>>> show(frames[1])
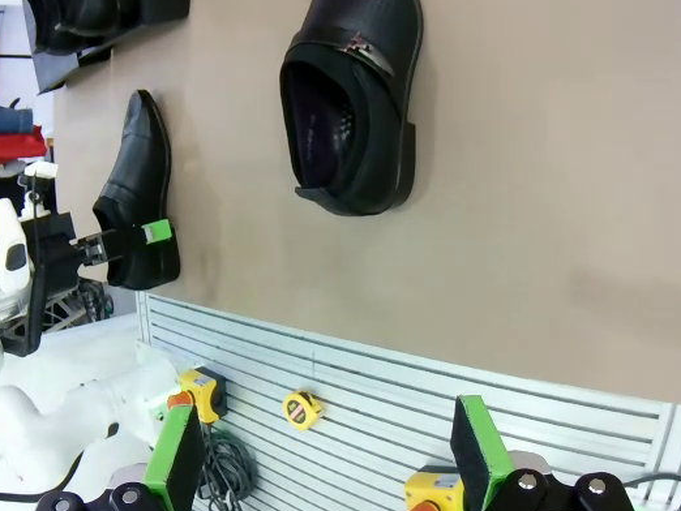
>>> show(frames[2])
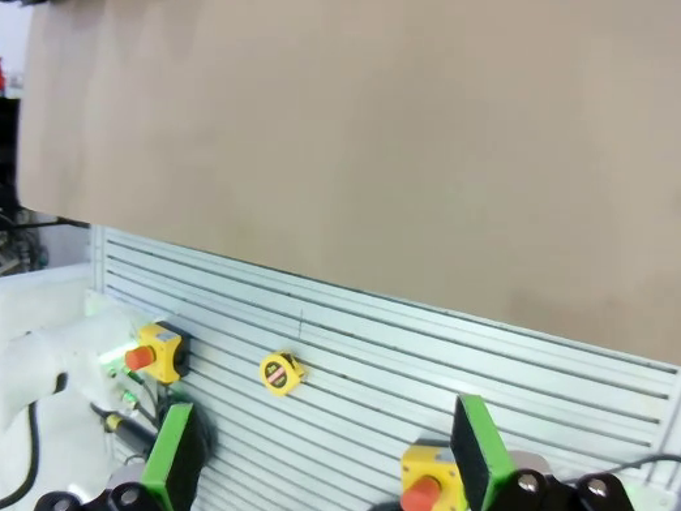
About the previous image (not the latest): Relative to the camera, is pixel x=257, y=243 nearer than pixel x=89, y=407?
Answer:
yes
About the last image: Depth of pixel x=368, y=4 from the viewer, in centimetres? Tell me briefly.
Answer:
Looks like 38.7 centimetres.
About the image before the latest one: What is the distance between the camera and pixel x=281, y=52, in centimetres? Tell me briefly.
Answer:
It's about 46.1 centimetres away.
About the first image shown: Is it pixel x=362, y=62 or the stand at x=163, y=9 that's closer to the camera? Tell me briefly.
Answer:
Pixel x=362, y=62, I think.
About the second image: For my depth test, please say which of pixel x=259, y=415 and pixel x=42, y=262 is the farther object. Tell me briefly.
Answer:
Pixel x=42, y=262 is further away.
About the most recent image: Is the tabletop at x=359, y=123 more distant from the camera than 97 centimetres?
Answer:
no
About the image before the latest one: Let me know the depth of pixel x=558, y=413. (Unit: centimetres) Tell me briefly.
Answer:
Pixel x=558, y=413 sits about 47.1 centimetres away.
